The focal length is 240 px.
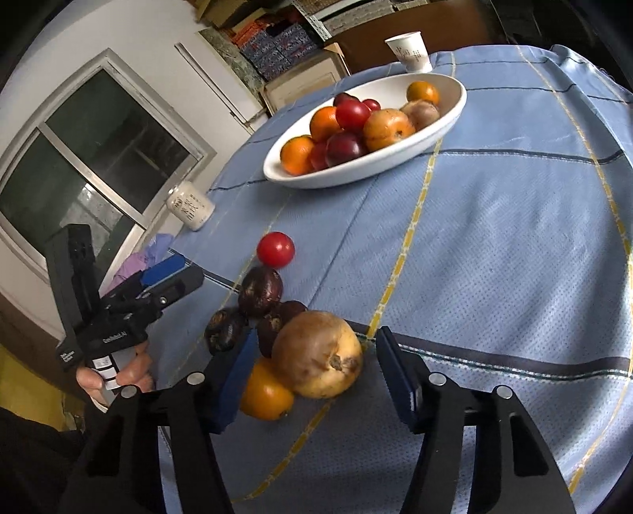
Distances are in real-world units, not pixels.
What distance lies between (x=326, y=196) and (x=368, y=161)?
7.4 cm

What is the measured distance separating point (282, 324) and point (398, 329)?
0.228 ft

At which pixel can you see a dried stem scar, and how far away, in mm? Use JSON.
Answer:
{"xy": [340, 361], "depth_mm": 107}

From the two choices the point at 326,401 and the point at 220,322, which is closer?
the point at 326,401

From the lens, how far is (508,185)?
0.125 meters

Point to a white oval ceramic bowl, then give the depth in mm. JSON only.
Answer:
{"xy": [356, 174], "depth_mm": 182}

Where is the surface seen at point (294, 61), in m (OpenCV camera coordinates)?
(-0.153, -1.333, 1.128)

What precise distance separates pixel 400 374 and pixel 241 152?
1.991ft

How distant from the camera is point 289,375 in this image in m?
0.105

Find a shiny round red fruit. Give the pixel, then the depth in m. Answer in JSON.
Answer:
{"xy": [275, 248], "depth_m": 0.192}

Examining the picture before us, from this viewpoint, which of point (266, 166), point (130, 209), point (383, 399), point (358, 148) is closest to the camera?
point (383, 399)

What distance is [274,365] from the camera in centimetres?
11.4

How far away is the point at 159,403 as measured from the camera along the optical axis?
61 mm

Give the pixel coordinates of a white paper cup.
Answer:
(409, 51)

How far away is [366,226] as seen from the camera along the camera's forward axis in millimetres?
179

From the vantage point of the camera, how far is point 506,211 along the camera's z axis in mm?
119

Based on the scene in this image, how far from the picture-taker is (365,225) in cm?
18.1

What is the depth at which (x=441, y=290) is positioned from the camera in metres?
0.122

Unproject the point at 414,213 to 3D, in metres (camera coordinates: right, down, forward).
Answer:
(0.068, -0.040, 0.161)

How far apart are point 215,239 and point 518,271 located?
0.354 m

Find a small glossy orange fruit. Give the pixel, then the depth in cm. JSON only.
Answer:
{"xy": [265, 389], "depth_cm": 11.3}

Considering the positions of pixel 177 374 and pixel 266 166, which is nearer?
pixel 177 374
